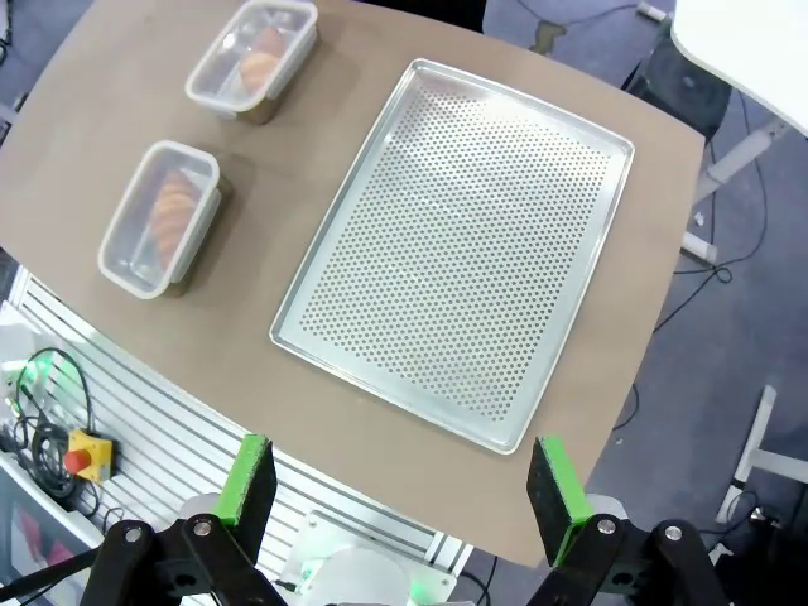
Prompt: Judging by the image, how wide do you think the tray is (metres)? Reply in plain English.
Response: 0.309 m, roughly.

